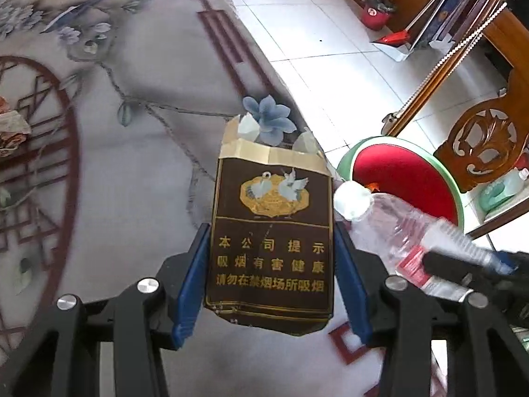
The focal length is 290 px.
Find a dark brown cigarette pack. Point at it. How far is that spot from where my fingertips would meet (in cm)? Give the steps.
Where the fingertips would meet: pixel (273, 232), depth ≈ 13.1 cm
Dark brown cigarette pack: pixel (271, 233), depth ≈ 10.4 cm
Ahead = object depth − fingertip depth = 10.4 − 13.1 = -2.7 cm
Right of the fingertips ≈ -0.1 cm
Down from the fingertips ≈ -0.6 cm
Straight-line distance = √(ahead² + right² + down²) = √((-2.7)² + (-0.1)² + (-0.6)²) = 2.8 cm
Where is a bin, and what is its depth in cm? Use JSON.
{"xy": [400, 175], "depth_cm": 49.5}
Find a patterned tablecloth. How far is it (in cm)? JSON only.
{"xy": [126, 154], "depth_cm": 24.1}
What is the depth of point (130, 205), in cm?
21.9
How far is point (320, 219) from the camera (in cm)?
11.1
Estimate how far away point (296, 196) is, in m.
0.113
